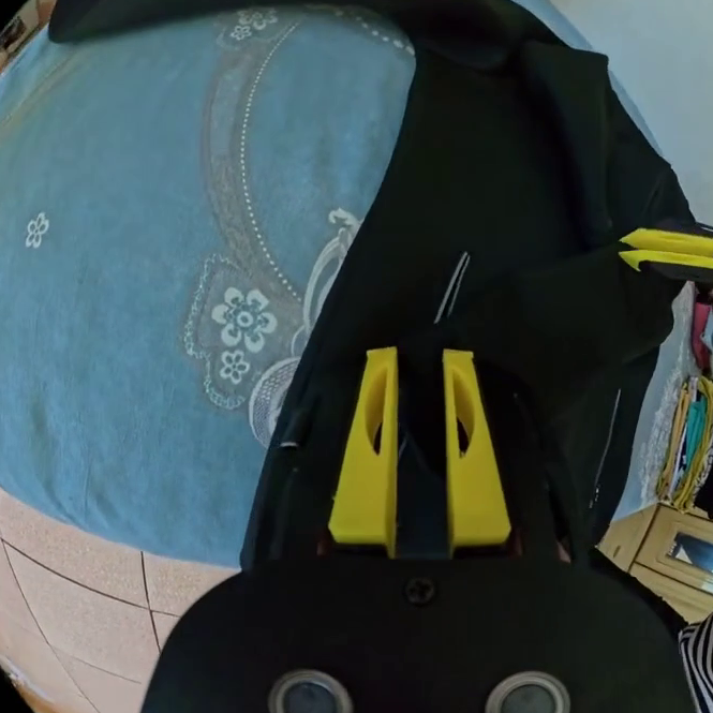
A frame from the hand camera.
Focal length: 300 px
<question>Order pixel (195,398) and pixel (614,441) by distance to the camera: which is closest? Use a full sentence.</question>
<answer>Of pixel (195,398) and pixel (614,441), nearest the camera position is pixel (195,398).</answer>
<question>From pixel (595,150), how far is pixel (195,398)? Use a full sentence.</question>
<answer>Measured point to point, pixel (595,150) and pixel (195,398) are 48.8 centimeters apart.</answer>
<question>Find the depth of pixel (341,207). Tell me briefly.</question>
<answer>The camera's distance to pixel (341,207) comes out to 22.3 centimeters.</answer>
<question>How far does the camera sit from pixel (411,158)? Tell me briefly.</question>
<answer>Pixel (411,158) sits 23.4 centimeters from the camera.</answer>
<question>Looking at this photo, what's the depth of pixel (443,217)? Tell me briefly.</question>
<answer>The range from the camera to pixel (443,217) is 24.9 centimeters.</answer>
